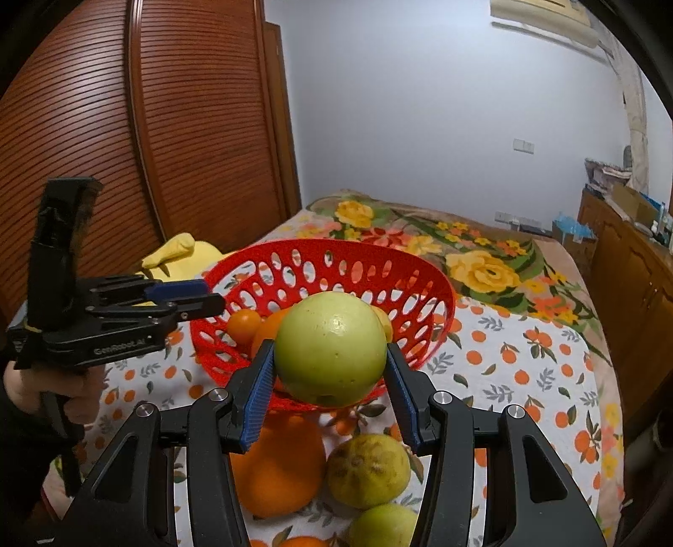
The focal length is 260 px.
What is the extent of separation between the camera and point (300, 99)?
1893 millimetres

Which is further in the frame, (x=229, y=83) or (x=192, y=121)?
(x=229, y=83)

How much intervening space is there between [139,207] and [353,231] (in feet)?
3.008

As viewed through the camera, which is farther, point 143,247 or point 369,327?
point 143,247

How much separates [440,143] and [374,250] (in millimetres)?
1843

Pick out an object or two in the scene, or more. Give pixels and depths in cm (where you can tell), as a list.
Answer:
- green fruit (385,526)
- green apple (330,349): 9.8 cm
- mottled yellow-green fruit (368,471): 12.7 cm
- red perforated basket (404,274): 28.2 cm

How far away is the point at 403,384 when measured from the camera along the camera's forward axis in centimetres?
8.7

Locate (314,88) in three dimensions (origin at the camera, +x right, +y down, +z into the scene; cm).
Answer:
(-12.9, -163.0, 177.7)

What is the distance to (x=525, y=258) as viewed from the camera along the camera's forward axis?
0.888 metres

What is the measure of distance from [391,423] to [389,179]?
209.6cm

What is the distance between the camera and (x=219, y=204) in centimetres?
99.8

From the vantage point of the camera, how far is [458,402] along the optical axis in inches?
2.81

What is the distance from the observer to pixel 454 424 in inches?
2.43

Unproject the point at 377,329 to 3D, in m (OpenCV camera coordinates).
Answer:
(0.021, 0.022, 0.110)

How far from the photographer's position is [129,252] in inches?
27.60

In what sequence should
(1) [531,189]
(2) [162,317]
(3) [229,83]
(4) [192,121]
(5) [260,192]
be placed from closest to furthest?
(2) [162,317] < (4) [192,121] < (3) [229,83] < (5) [260,192] < (1) [531,189]

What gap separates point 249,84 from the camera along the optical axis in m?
0.925

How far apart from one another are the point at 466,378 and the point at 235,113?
3.999ft
